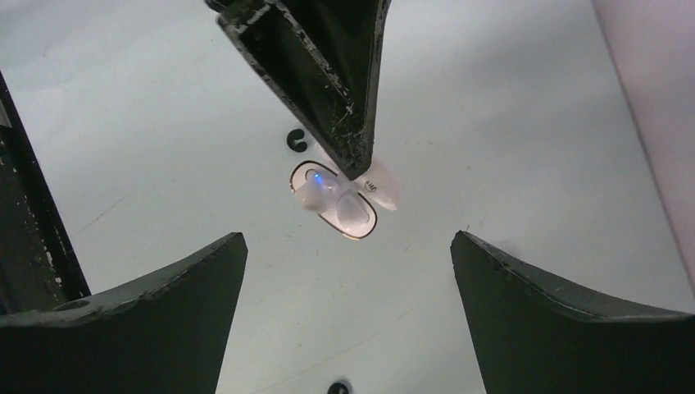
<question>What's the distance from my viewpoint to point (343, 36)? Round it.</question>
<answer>~15 cm.</answer>
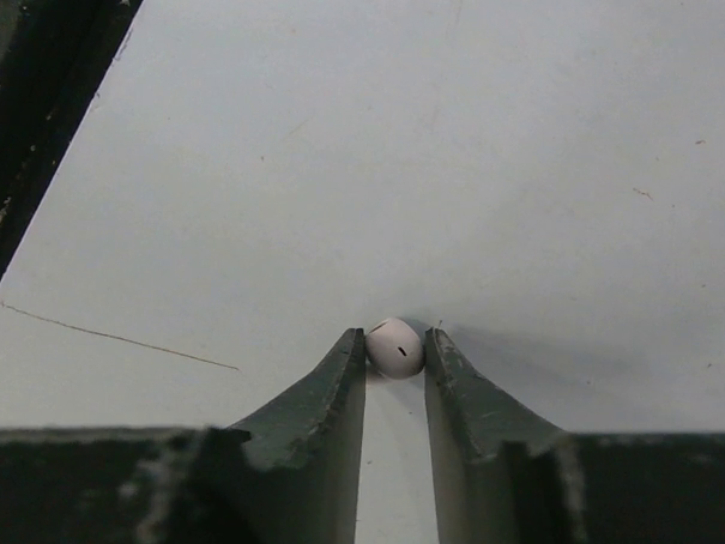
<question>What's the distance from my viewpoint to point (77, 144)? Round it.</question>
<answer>~15 cm.</answer>
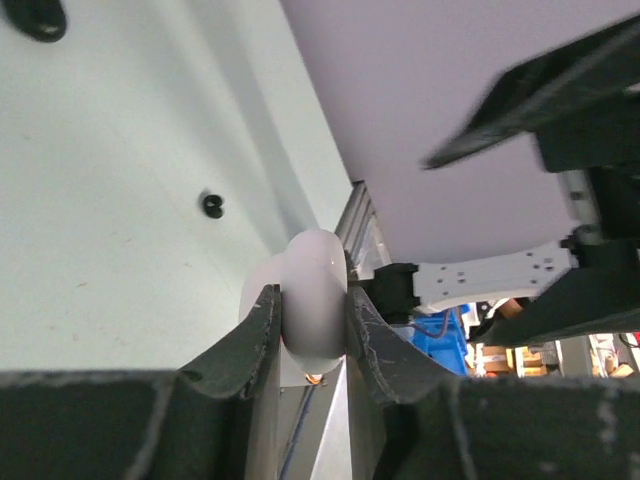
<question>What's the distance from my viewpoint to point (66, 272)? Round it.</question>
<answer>~30 cm.</answer>
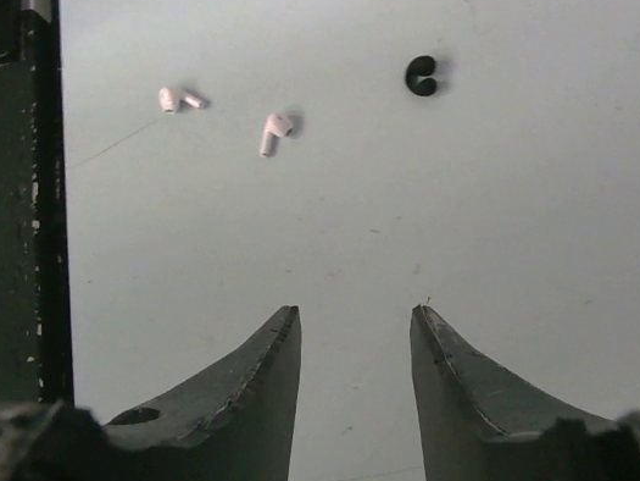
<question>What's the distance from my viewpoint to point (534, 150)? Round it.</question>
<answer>~34 cm.</answer>
